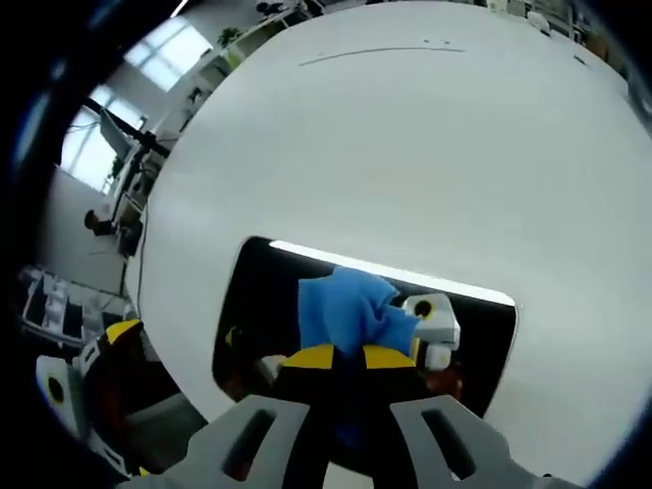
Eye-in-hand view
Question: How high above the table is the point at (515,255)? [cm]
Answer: 0.0 cm.

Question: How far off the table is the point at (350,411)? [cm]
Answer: 4.2 cm.

